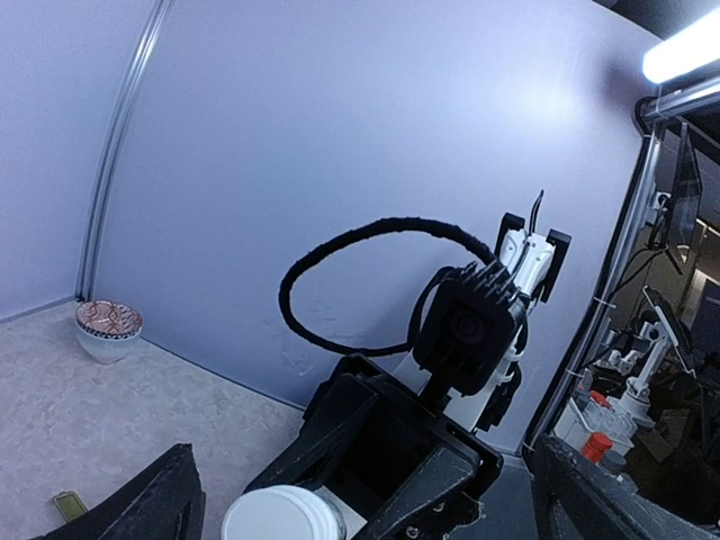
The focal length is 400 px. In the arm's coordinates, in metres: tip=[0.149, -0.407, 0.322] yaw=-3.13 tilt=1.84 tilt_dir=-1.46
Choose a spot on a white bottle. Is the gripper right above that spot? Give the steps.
White bottle: at (278, 512)
Where the gripper would land: (340, 524)
Offset right in the picture ~ -0.018 m
Offset up in the picture ~ -0.004 m
Picture right, in the arm's axes = (cos(yaw), sin(yaw)) = (cos(-3.13), sin(-3.13)) = (-1.000, -0.012)
Picture up, in the arm's axes = (-sin(yaw), cos(yaw)) = (0.012, -1.000)
Move = offset right * picture right + offset up * picture up = -0.018 * (-1.000, -0.012) + (-0.004) * (0.012, -1.000) = (0.018, 0.004) m
Goal = tip + move = (0.149, -0.407) + (0.018, 0.004) = (0.167, -0.403) m
Distance to move = sqrt(0.018**2 + 0.004**2) = 0.018 m
Lined up (within 0.02 m)? 0.018 < 0.02, so yes
